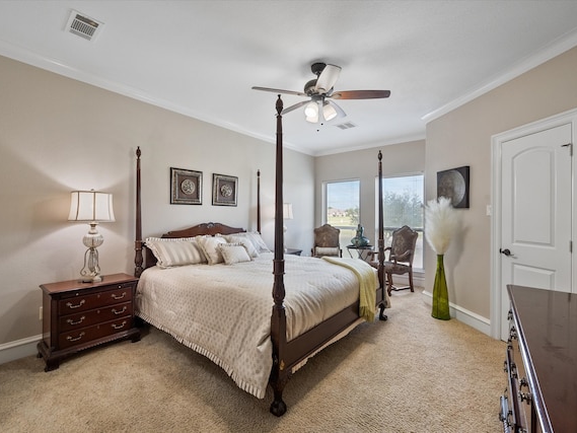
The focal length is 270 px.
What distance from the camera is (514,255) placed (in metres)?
2.75

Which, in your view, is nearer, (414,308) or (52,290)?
(52,290)

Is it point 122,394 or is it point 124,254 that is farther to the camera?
point 124,254

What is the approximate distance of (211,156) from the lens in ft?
13.5

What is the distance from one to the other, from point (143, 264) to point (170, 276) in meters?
0.76

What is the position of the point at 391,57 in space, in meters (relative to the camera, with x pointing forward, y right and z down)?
(2.52, 0.95, -1.47)

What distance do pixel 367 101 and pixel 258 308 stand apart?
9.62 ft

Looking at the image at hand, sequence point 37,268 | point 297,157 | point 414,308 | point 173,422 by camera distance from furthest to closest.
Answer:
1. point 297,157
2. point 414,308
3. point 37,268
4. point 173,422

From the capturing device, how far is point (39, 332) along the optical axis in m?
2.59

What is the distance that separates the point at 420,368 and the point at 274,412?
4.42 ft

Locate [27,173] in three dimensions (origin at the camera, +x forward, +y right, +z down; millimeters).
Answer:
(2522, -2429, -397)

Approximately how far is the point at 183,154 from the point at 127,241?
1354 millimetres

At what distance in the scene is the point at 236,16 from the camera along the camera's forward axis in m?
2.02

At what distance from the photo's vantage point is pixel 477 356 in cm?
255

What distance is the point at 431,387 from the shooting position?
2.10 m

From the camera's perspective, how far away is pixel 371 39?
7.40 feet

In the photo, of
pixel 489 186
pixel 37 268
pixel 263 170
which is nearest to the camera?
pixel 37 268

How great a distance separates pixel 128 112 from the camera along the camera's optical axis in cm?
321

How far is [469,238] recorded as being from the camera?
3297mm

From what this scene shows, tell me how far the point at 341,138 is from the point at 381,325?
11.0 ft

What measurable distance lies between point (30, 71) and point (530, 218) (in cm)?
491

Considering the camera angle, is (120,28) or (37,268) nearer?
(120,28)

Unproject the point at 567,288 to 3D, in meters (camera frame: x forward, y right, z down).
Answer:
(2.33, 2.37, 0.61)
